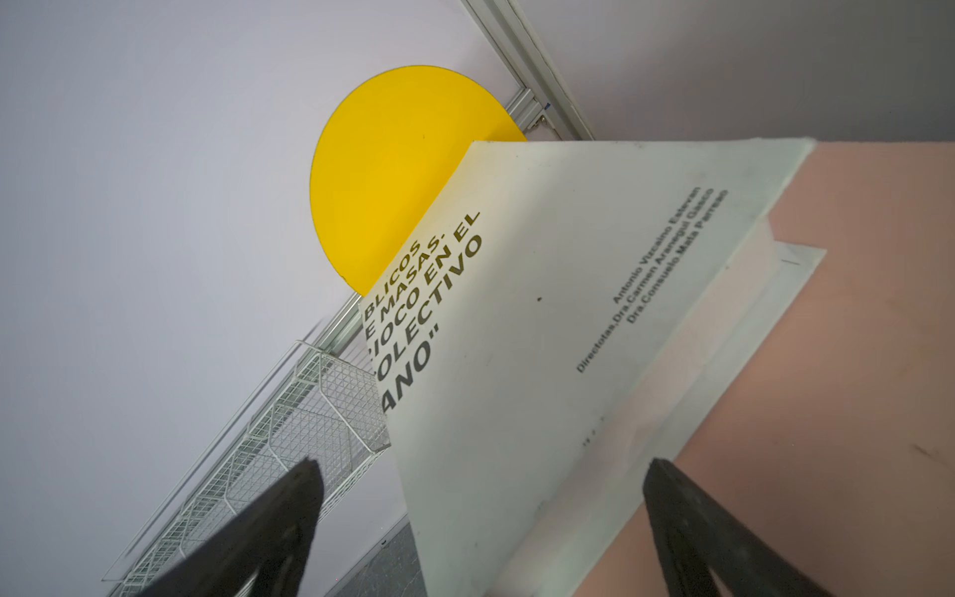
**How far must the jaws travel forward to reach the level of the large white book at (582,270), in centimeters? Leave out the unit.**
5.2

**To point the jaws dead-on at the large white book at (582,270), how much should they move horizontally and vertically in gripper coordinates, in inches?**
1.5 right, 1.4 up

